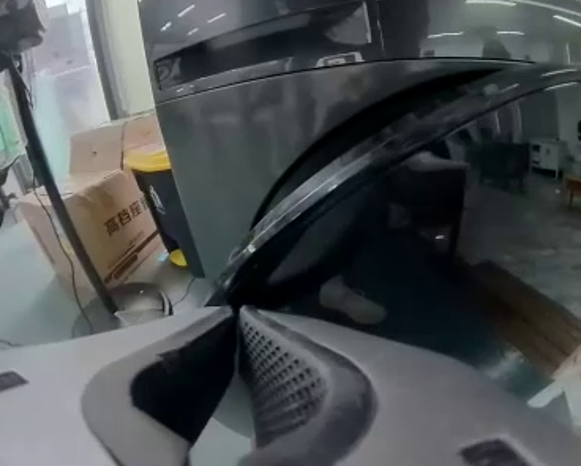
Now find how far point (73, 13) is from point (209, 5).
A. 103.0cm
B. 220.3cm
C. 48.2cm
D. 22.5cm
B
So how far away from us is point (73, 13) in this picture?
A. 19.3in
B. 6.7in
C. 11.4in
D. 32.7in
D
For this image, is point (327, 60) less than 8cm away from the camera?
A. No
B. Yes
A
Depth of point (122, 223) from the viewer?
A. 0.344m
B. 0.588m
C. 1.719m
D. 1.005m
D
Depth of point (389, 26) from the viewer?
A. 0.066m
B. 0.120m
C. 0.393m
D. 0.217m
B
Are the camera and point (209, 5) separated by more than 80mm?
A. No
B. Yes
B
